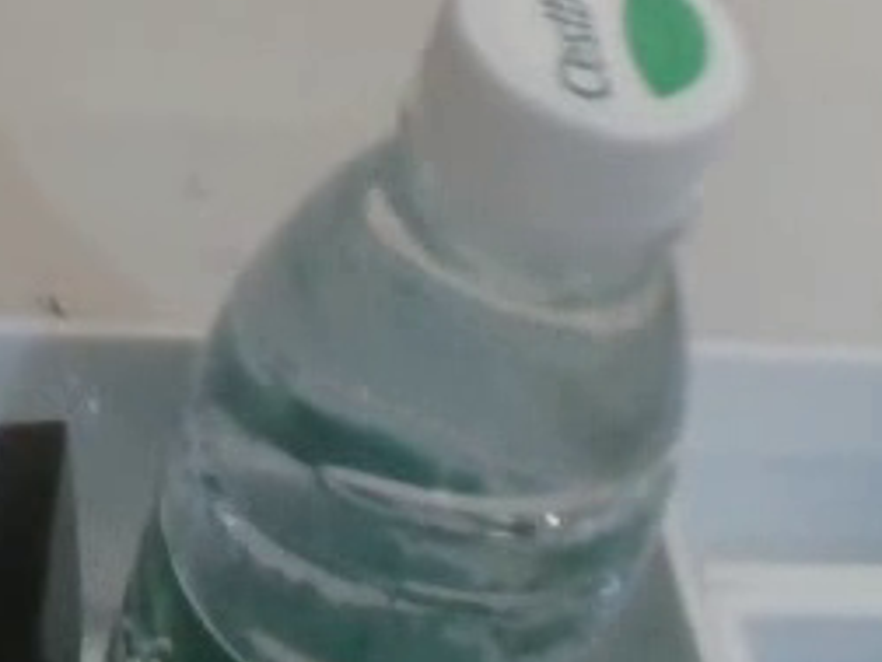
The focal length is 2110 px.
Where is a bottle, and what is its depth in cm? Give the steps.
Location: (460, 425)
Endpoints: (248, 267), (676, 449)
Apparent size = √((676 - 248)² + (449 - 267)²) = 465 px
True size ≈ 5.4 cm
Distance = focal length · true size / apparent size = 2110 · 5.4 / 465 = 24.5 cm
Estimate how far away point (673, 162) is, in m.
0.211
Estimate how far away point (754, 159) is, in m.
0.495
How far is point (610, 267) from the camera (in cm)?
22.5
